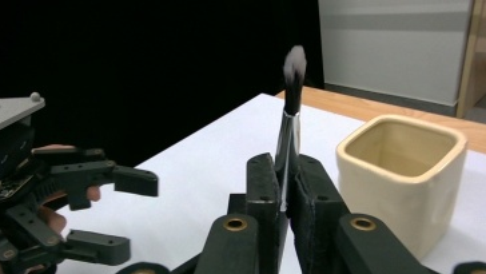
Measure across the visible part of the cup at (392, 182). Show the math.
Actual size ≈ 9.9 cm
Opposite edges: (338, 168), (455, 199)
Size in pixels = √((455 - 338)² + (199 - 168)²) = 121 px
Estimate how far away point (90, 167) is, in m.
0.244
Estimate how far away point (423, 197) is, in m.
0.206
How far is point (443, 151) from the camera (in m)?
0.244
